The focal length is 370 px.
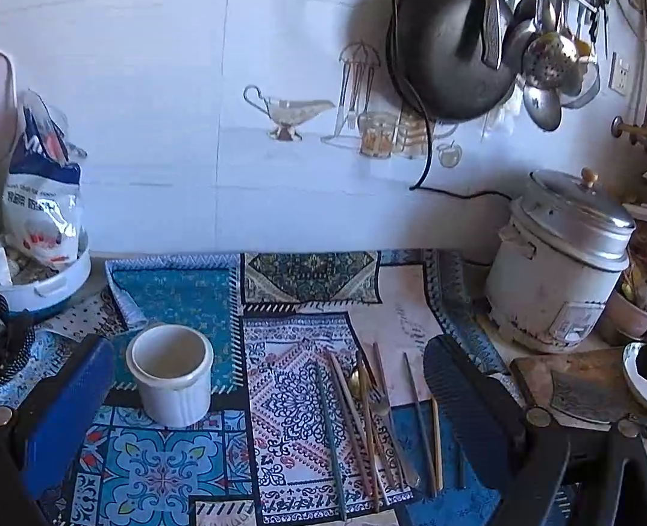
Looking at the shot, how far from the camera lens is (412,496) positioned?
1.142 ft

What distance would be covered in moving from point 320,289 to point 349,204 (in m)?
0.158

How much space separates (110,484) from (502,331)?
2.065 feet

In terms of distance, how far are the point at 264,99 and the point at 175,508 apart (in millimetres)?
522

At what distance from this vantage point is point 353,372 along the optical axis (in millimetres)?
498

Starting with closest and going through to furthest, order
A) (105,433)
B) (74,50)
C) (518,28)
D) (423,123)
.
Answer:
(105,433) < (74,50) < (518,28) < (423,123)

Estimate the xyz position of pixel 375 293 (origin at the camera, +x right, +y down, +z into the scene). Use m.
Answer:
(0.094, 0.055, 0.667)

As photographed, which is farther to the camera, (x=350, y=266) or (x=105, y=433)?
(x=350, y=266)

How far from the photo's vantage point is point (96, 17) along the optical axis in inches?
13.96

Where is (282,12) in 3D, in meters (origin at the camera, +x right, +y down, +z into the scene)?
(-0.045, -0.338, 0.417)

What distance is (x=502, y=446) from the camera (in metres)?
0.074

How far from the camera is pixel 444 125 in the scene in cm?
55.5

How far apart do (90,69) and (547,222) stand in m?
0.720

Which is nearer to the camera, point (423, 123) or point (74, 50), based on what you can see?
point (74, 50)

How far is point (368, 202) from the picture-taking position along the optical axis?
1.990 ft

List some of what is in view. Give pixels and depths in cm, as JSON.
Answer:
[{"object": "gold spoon", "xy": [356, 380], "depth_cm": 48.7}, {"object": "patterned mat", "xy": [161, 472], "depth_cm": 31.9}, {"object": "white ribbed cup", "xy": [173, 381], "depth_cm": 32.5}]

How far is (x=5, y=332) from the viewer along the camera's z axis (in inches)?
13.36

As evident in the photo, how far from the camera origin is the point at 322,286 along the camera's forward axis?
65.3cm
